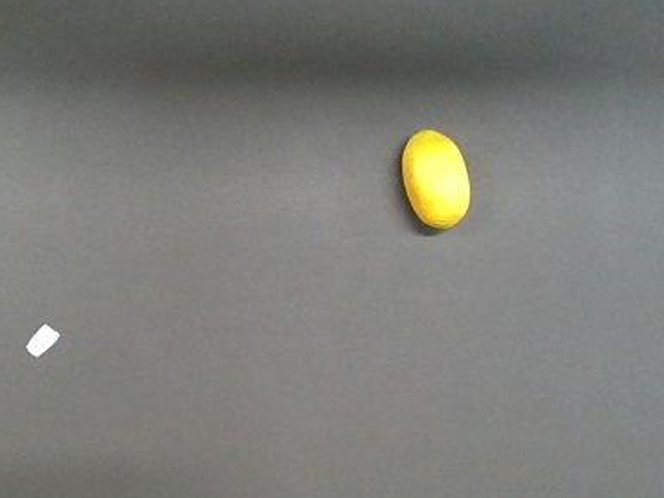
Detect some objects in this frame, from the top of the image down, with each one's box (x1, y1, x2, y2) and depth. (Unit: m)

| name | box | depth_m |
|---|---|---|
| yellow lemon | [402, 130, 470, 229] | 0.525 |
| small white rectangle | [26, 324, 61, 357] | 0.577 |

